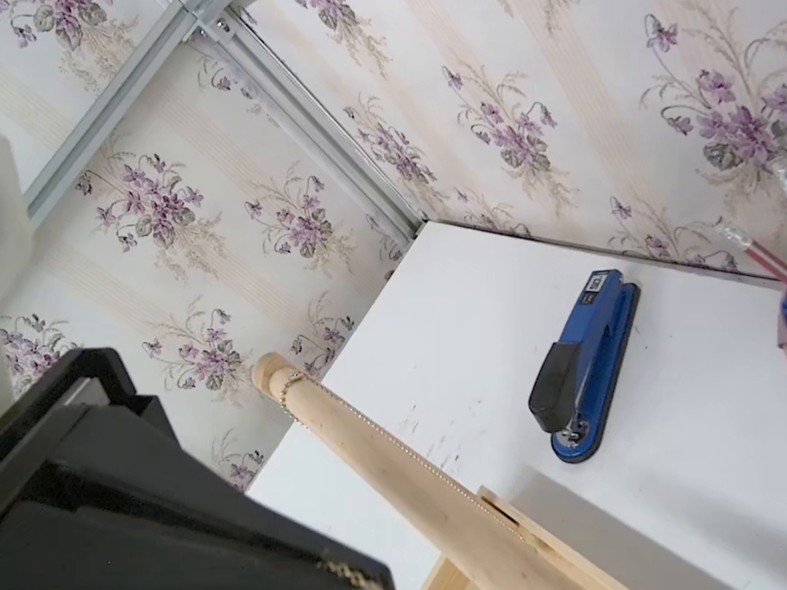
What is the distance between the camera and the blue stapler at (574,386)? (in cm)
44.2
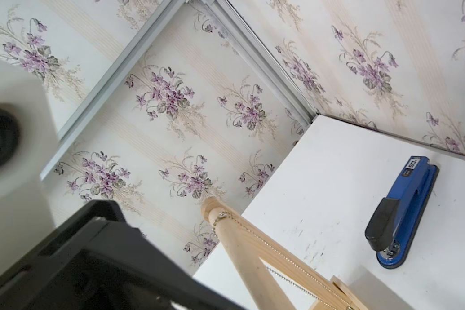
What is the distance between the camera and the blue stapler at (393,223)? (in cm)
39.1
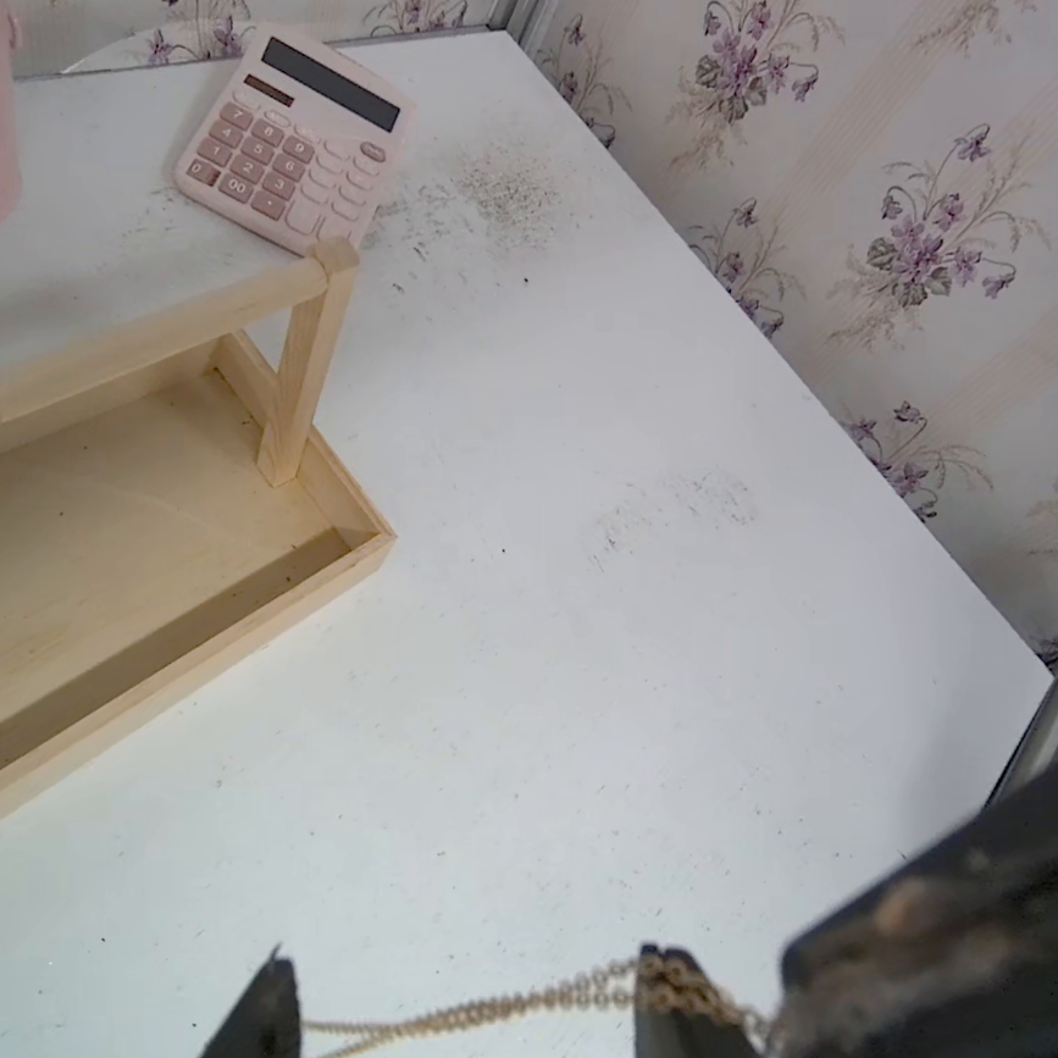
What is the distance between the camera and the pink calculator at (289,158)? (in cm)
54.2
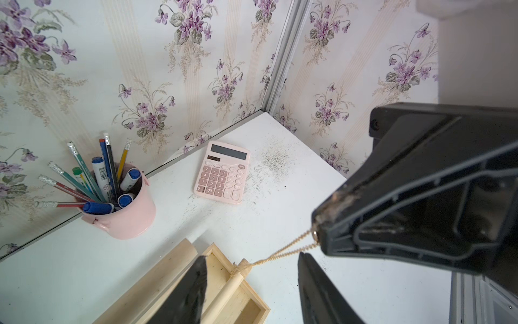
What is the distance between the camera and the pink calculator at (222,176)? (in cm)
46.6
